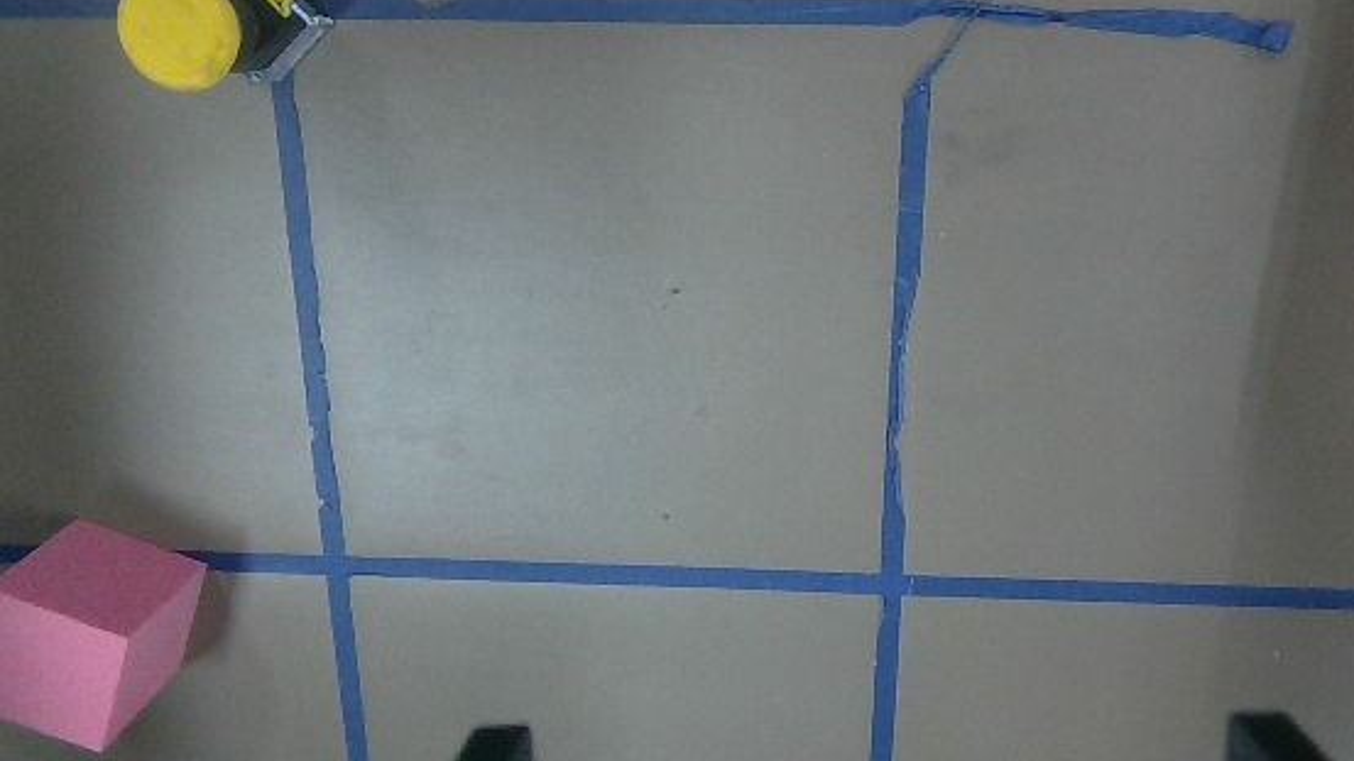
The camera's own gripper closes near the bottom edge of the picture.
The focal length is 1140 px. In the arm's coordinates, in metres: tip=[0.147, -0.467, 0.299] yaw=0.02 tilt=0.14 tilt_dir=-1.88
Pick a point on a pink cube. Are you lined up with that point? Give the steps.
Pink cube: at (94, 603)
Where the gripper would land: (855, 307)
Offset right in the image ≈ -0.310 m
Offset up in the image ≈ -0.110 m
Image right, in the arm's axes = (cos(yaw), sin(yaw)) = (cos(0.02), sin(0.02)) = (1.000, 0.020)
Image up, in the arm's axes = (-sin(yaw), cos(yaw)) = (-0.020, 1.000)
Move = offset right · image right + offset up · image up = -0.310 · (1.000, 0.020) + (-0.110) · (-0.020, 1.000) = (-0.308, -0.116) m
Target = tip + move = (0.147, -0.467) + (-0.308, -0.116) = (-0.161, -0.583) m
Length of the move = √((-0.308)² + (-0.116)²) = 0.329 m
Lined up (within 0.02 m)? 0.329 ≥ 0.02, so no
